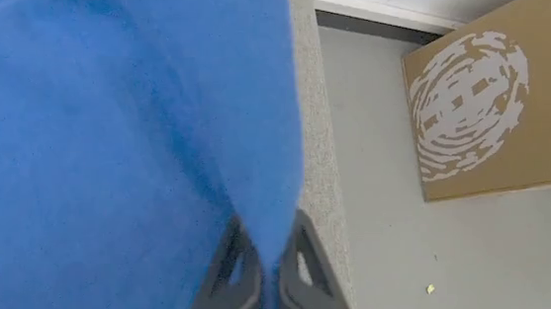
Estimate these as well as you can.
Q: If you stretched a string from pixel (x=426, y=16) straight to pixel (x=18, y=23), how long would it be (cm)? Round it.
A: 74cm
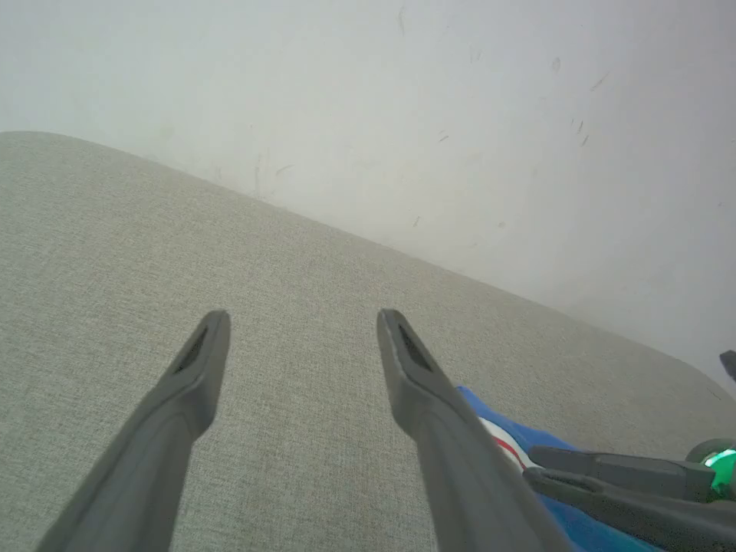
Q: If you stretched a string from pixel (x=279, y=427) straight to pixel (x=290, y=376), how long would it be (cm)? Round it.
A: 4cm
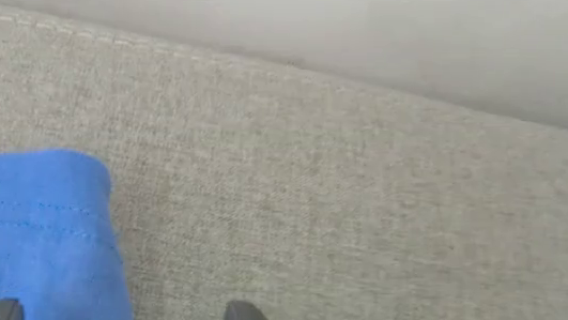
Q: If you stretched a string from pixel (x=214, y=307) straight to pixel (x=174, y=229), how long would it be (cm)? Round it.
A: 3cm
